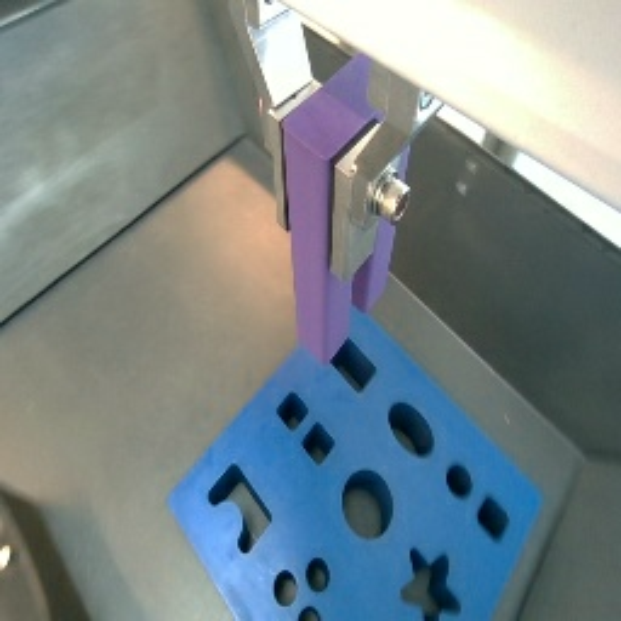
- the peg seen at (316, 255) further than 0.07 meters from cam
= Yes
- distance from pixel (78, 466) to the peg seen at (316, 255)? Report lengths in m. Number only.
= 0.351
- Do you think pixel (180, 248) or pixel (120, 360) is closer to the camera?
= pixel (120, 360)
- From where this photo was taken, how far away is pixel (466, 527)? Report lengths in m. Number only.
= 0.312
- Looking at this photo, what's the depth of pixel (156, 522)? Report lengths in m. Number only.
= 0.355
